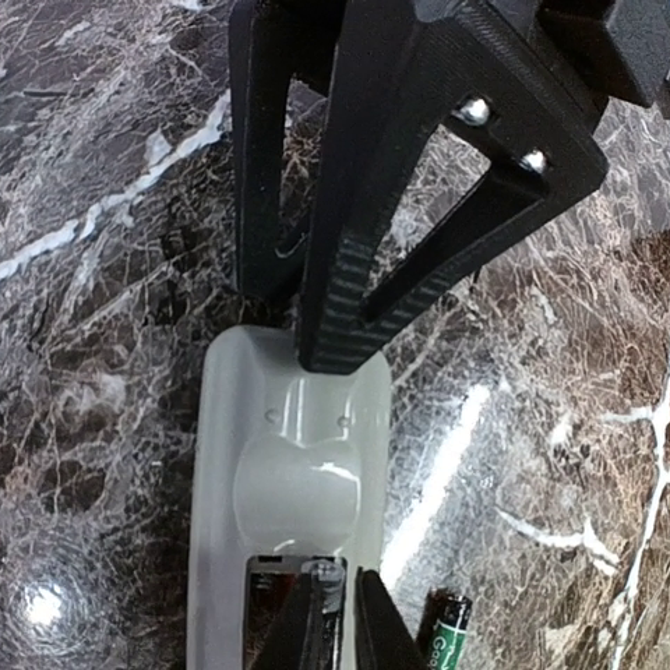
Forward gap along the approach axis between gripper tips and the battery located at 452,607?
Approximately 1.8 cm.
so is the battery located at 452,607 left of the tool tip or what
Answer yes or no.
No.
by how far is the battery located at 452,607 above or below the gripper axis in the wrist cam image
3.7 cm down.
